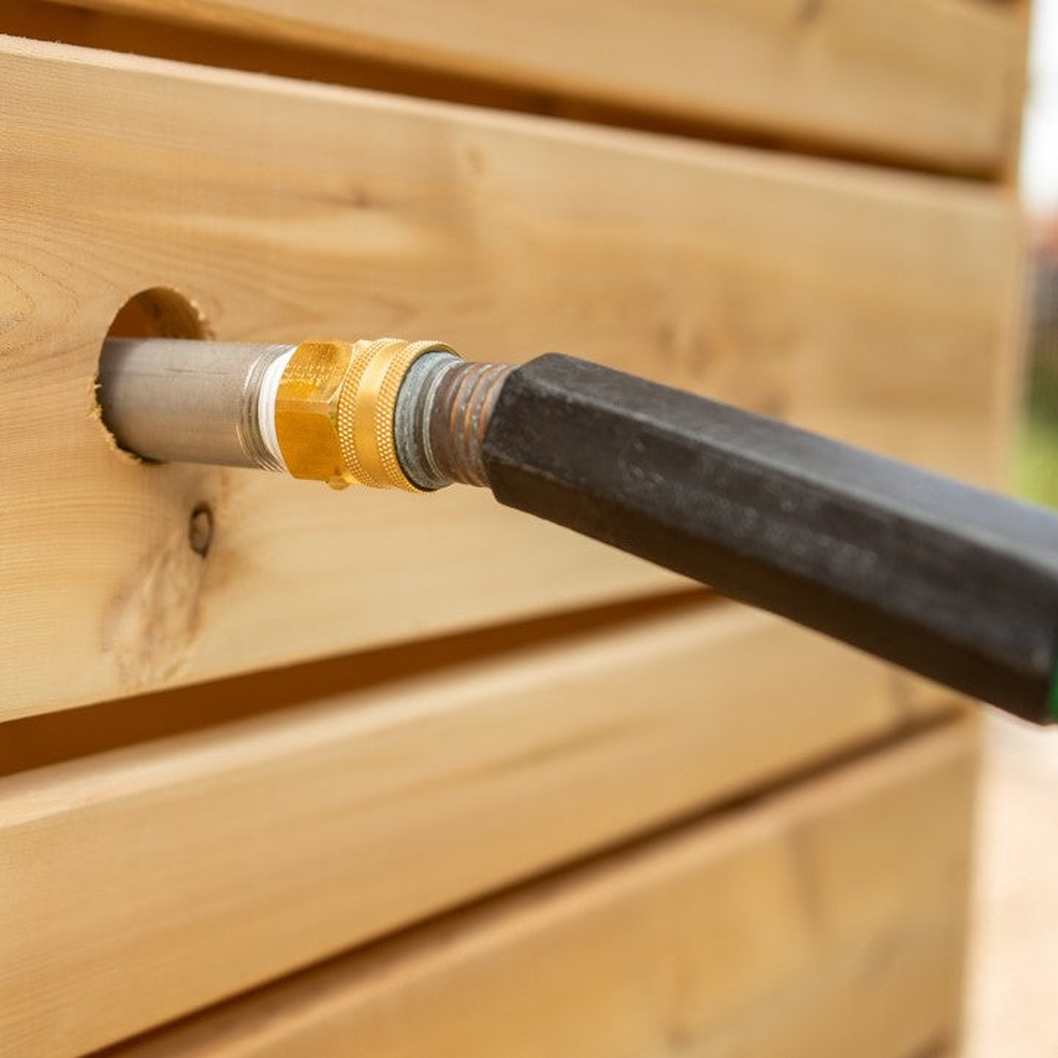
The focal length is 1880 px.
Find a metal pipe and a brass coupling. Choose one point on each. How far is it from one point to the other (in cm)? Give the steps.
Metal pipe: at (188, 399), depth ~ 49.0 cm
Brass coupling: at (345, 410), depth ~ 45.4 cm
Difference in the image plane ~ 4.5 cm
Depth difference = 49.0 - 45.4 = 3.6 cm
Total distance = sqrt(difference in the image plane**2 + depth difference**2) = sqrt(4.5**2 + 3.6**2) = 5.8 cm
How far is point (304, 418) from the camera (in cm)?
46.2
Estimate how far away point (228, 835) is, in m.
0.573
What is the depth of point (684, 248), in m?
0.707
